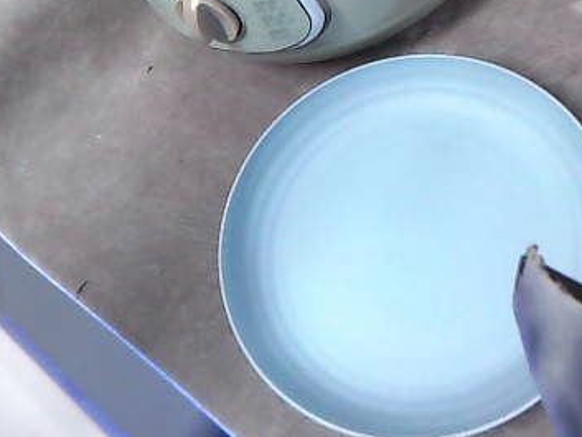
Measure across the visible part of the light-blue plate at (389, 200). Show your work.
Real span ≈ 20.1 cm
Opposite edges: (300, 410), (528, 80)
Apparent span = √((528 − 300)² + (410 − 80)²) = 401 px
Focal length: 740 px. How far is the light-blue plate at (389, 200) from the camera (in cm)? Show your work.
Depth = focal length × real span / apparent span = 740 × 20.1 / 401 = 37.1 cm
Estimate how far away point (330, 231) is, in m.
0.41
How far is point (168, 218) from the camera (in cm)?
46.4
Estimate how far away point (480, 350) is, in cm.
35.3
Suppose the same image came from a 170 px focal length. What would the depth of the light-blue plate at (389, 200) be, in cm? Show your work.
Depth = focal length × real span / apparent span = 170 × 20.1 / 401 = 8.5 cm
